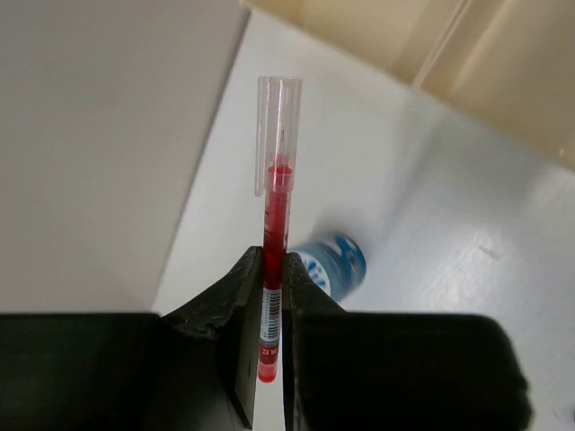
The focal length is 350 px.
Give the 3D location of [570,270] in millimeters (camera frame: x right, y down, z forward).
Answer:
(204, 37, 251)

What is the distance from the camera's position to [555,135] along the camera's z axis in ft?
0.794

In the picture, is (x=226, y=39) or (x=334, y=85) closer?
(x=334, y=85)

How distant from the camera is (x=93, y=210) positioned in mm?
359

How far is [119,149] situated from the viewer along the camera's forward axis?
1.118ft

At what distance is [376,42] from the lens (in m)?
0.299

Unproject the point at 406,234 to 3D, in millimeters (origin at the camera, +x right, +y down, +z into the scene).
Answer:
(106, 14, 313)

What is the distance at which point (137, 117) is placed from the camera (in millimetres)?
335

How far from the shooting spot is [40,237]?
32.8cm

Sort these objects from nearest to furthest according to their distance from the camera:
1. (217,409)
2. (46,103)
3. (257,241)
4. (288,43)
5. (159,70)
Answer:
1. (217,409)
2. (46,103)
3. (159,70)
4. (288,43)
5. (257,241)

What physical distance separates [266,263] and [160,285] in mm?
448

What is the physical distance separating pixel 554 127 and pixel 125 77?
1.104ft

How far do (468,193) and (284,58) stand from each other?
0.217 metres

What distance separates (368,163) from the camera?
322mm

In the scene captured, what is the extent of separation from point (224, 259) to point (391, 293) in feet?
0.696

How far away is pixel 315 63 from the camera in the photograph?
1.100 ft

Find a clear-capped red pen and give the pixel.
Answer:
(274, 216)

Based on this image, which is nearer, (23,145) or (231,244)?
(23,145)
